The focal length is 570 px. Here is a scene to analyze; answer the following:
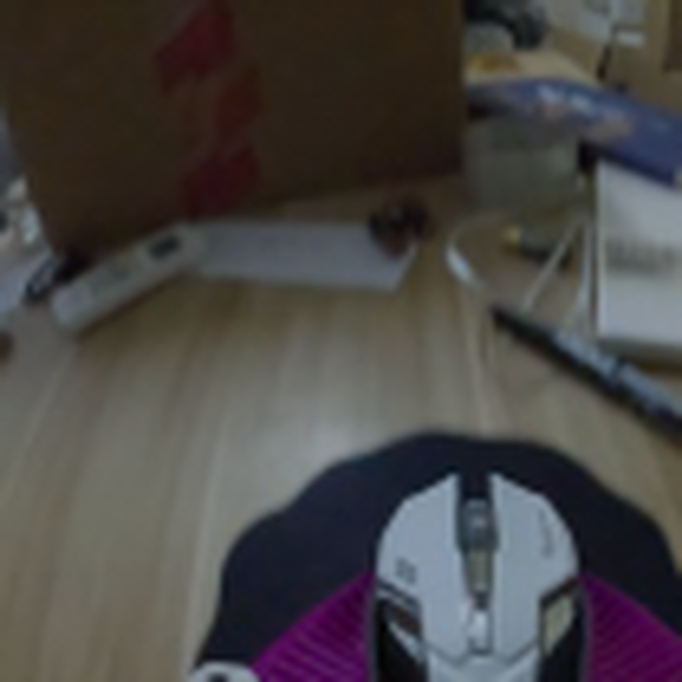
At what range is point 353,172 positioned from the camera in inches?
19.19

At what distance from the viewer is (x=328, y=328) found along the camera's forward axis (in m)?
0.350

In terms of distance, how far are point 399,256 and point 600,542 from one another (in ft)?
0.816

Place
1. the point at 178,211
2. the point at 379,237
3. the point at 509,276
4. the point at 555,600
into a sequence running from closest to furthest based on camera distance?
the point at 555,600
the point at 509,276
the point at 379,237
the point at 178,211

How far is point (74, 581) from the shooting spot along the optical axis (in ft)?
0.787

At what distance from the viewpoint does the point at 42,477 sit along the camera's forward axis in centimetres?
29.9

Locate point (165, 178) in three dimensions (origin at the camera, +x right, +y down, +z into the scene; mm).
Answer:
(-161, -142, 475)

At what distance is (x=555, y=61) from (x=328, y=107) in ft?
1.910

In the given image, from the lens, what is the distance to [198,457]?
0.944ft

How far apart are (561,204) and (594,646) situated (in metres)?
0.392

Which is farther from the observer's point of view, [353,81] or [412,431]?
[353,81]

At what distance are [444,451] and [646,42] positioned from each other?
87.45 inches

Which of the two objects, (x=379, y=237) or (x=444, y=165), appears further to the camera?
(x=444, y=165)

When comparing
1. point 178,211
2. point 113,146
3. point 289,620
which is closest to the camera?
point 289,620

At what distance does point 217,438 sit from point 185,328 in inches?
4.37

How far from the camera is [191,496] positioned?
269mm

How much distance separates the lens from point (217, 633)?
8.20 inches

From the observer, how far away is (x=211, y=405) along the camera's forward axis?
0.316m

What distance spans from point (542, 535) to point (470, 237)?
0.311 metres

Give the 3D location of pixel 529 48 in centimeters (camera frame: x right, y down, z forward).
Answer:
(32.8, -56.2, 93.5)

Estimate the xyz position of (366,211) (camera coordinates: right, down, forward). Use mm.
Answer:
(19, -107, 461)

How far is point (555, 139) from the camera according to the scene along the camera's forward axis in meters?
0.416

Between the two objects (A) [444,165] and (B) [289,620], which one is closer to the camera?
(B) [289,620]
